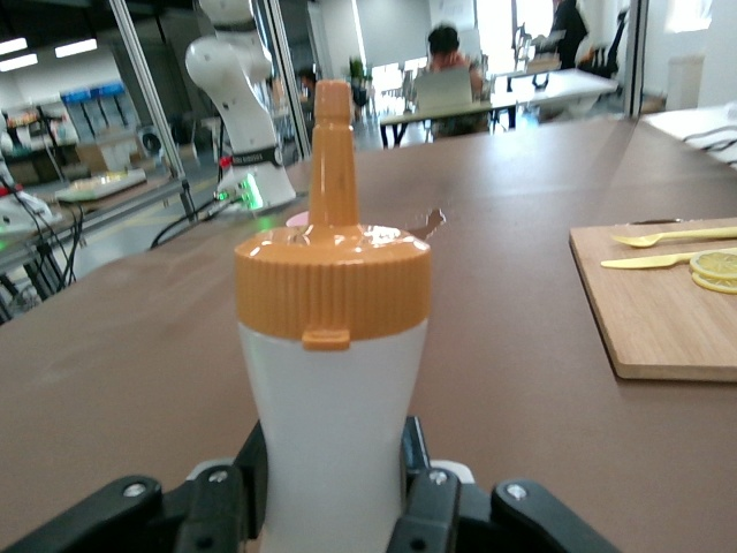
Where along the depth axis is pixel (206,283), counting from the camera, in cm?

Roughly 73.2 cm.

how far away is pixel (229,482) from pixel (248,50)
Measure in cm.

Somewhere around 109.5 cm.

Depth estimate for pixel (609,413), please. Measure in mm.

Close to 348 mm.

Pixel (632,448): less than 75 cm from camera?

yes

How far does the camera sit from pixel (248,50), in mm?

Looks like 1012 mm.

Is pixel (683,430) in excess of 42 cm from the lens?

no

